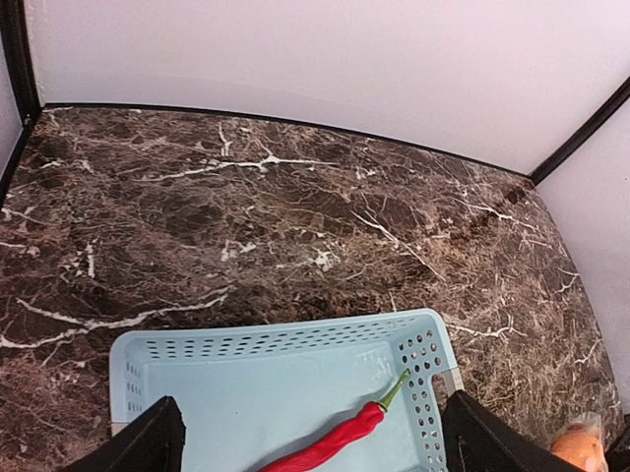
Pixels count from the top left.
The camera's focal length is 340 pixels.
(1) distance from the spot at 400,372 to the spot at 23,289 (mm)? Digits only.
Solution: 415
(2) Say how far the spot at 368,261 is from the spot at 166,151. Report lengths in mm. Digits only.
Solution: 299
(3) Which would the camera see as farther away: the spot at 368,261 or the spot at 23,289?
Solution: spot at 368,261
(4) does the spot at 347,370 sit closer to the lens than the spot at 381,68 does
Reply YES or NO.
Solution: YES
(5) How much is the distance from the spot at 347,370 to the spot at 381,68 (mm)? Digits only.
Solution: 440
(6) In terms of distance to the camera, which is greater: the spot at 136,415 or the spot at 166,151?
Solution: spot at 166,151
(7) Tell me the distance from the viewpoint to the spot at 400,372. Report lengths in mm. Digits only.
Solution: 348
